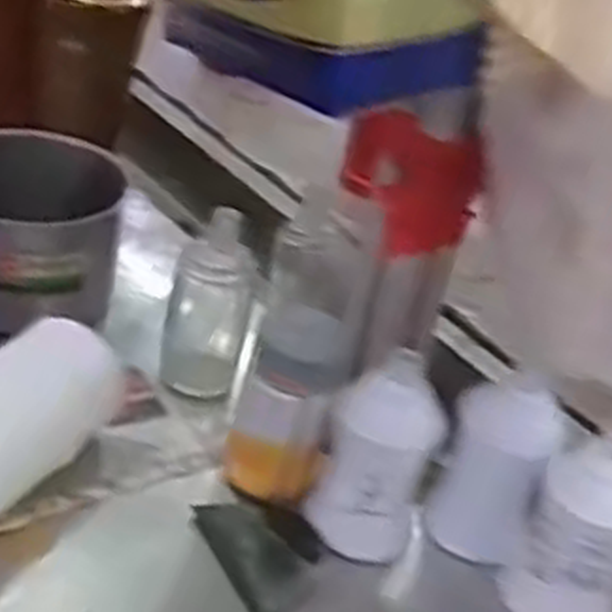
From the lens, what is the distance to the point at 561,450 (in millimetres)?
579

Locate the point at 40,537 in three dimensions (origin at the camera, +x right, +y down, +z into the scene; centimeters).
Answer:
(-14.3, 12.5, 57.2)

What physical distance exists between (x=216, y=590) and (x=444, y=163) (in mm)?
256

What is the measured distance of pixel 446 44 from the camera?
472 mm

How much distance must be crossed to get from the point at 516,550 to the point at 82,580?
234mm

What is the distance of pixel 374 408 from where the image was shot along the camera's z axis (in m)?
0.585

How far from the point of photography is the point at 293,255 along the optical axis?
0.727m

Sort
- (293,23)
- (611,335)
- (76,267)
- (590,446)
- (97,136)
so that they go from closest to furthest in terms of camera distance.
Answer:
1. (293,23)
2. (611,335)
3. (590,446)
4. (76,267)
5. (97,136)

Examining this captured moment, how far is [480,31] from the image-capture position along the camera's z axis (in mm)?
475

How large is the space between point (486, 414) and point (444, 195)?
0.397 ft

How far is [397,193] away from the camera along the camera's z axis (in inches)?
23.64

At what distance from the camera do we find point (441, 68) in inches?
18.88

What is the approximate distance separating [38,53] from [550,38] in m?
0.535

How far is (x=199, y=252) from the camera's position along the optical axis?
0.680 meters

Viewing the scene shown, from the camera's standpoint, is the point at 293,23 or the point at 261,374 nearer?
the point at 293,23

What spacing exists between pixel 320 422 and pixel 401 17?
0.236m

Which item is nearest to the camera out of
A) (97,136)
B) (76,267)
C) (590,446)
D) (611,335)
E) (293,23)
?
(293,23)

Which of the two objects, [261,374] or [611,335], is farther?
[261,374]

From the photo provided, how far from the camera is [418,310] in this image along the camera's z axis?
2.115ft

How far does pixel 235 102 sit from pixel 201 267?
32.8cm

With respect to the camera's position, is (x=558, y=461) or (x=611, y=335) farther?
(x=558, y=461)

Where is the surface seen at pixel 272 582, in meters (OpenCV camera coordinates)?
(-0.018, 0.147, 0.576)

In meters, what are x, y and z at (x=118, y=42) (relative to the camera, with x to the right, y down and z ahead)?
(-0.157, -0.220, 0.891)
